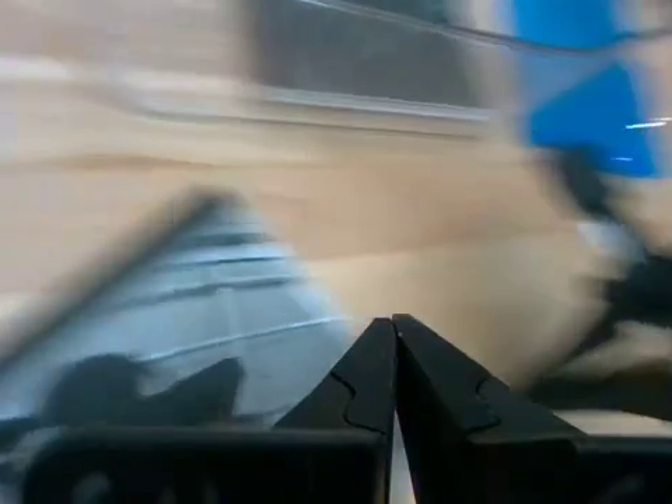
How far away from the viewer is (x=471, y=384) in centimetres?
6.9

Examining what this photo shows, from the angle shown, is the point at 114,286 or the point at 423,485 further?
the point at 114,286

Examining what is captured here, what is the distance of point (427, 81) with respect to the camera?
0.286 metres

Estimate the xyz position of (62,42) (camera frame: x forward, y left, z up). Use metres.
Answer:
(0.193, 0.117, 0.090)

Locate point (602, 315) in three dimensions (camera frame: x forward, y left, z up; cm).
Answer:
(20.7, -12.3, -2.9)

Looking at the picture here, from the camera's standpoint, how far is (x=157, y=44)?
0.212 metres

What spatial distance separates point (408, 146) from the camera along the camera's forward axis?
262 millimetres

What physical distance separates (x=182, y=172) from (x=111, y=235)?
4.1 centimetres

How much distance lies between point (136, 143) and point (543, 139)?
0.268 meters

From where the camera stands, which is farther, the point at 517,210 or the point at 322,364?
the point at 517,210

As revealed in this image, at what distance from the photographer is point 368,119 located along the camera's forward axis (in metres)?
0.255

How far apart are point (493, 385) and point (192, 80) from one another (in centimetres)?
19.9

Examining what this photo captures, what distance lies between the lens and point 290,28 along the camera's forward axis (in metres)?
0.249

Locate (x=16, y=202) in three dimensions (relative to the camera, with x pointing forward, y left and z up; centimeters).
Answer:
(16.6, 11.9, 1.8)

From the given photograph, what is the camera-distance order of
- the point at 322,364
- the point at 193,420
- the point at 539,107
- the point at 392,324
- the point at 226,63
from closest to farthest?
the point at 392,324 < the point at 193,420 < the point at 322,364 < the point at 226,63 < the point at 539,107

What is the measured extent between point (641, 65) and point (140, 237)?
47.4cm

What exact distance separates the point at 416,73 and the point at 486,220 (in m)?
0.102

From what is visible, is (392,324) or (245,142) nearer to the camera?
(392,324)

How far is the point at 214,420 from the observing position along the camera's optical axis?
0.173 meters

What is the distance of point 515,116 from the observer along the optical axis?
315mm

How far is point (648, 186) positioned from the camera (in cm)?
36.7

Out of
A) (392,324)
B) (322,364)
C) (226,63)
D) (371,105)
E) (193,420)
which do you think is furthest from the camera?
(371,105)
